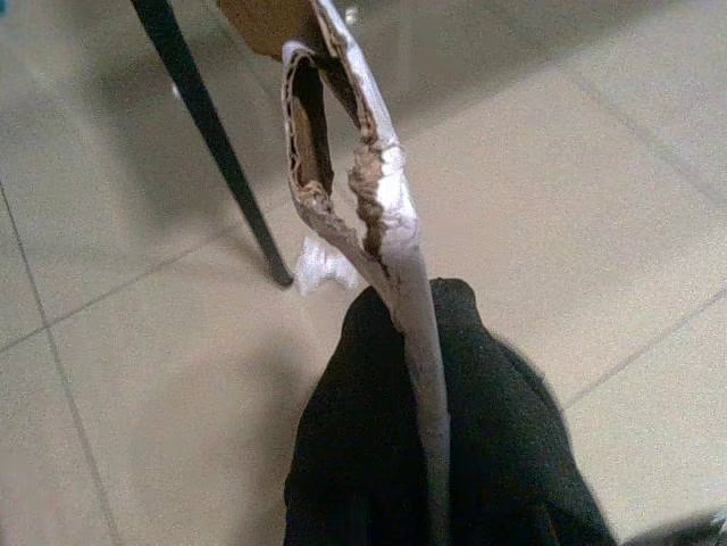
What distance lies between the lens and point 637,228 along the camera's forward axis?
0.770 metres

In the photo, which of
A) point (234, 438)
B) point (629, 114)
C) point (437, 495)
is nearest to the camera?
point (437, 495)

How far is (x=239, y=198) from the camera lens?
53.9 centimetres

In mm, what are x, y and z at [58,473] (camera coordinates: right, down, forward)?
(-452, 296, 668)

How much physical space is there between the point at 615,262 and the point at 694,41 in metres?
0.532

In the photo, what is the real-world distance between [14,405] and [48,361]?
7.7 cm

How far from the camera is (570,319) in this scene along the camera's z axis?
71.8 cm

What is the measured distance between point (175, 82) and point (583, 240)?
2.150 ft

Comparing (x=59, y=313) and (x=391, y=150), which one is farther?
(x=59, y=313)

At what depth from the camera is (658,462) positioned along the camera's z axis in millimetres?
634

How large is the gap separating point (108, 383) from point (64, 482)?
0.477ft

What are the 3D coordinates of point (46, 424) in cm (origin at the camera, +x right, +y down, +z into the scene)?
(-49.0, 23.4, 69.5)

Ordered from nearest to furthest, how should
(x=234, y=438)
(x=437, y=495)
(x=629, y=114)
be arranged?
(x=437, y=495)
(x=234, y=438)
(x=629, y=114)

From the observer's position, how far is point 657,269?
739mm

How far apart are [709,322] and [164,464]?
33.36 inches

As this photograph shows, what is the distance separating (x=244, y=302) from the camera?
75.5 cm

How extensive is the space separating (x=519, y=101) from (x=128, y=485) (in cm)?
92.4

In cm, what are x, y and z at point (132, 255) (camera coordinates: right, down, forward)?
(-41.0, -2.8, 79.9)

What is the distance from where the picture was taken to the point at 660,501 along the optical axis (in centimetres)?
61.7

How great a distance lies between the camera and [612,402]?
66.8cm

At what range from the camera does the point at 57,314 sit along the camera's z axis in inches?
30.05

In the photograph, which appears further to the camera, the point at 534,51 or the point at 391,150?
the point at 534,51

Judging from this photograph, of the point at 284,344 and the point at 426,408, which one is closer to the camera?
the point at 426,408
